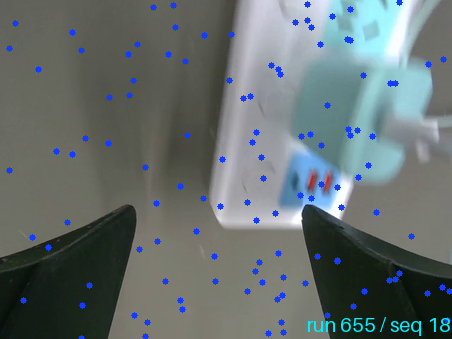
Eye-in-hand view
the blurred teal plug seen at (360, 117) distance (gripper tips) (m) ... 0.083
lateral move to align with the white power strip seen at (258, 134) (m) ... right by 0.020
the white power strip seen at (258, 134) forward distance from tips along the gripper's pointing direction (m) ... 0.023
